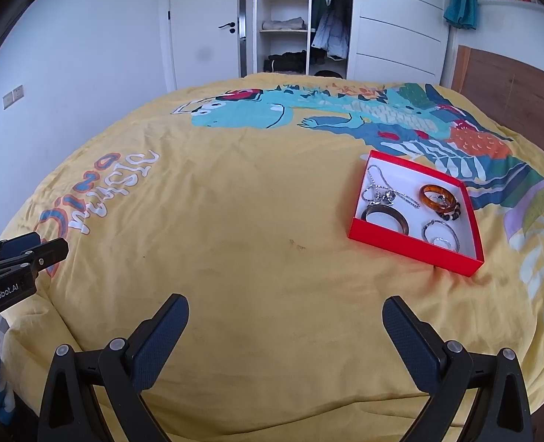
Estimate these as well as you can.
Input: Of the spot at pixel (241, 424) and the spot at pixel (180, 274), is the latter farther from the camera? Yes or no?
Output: yes
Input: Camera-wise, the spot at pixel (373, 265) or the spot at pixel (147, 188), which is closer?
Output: spot at pixel (373, 265)
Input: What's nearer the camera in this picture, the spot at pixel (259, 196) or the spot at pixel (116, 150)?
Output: spot at pixel (259, 196)
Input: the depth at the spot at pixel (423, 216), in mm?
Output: 313
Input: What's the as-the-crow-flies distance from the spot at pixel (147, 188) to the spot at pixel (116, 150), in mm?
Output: 299
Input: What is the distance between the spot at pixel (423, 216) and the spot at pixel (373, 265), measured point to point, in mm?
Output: 150
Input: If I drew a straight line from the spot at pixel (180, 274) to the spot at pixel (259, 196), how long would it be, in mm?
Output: 172
